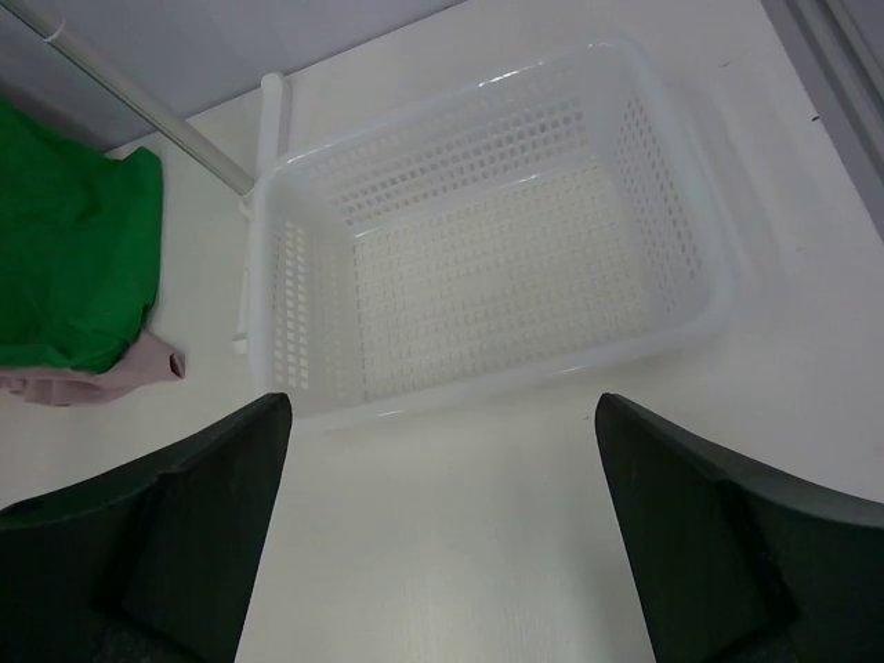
I need the distance between the fingertips and the basket at (297, 290). [inches] Tell me briefly.
=> Approximately 14.2 inches.
